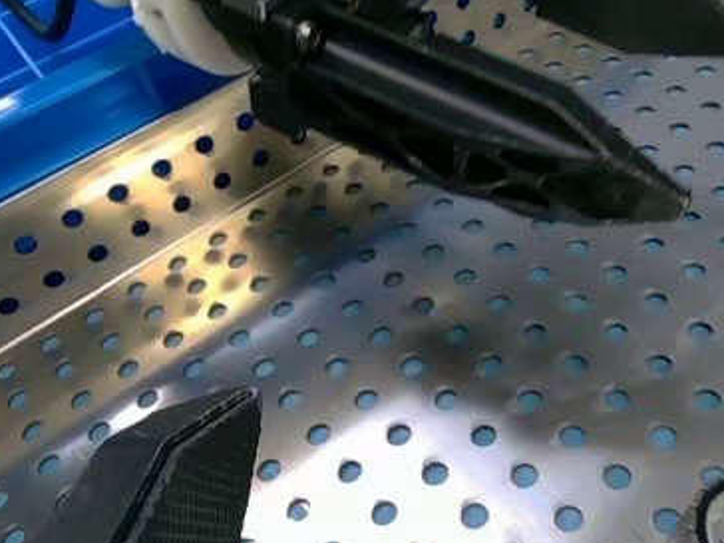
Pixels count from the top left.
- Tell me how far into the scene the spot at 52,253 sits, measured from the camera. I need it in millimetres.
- 247 mm
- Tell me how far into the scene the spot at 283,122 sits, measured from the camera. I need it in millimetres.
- 170 mm
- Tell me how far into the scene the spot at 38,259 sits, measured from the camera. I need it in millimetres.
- 246 mm
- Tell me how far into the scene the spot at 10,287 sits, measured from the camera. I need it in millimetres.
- 245 mm
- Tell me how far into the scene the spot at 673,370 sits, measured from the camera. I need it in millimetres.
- 186 mm
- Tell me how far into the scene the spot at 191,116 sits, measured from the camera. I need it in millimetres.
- 252 mm
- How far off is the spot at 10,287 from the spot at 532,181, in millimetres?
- 170 mm
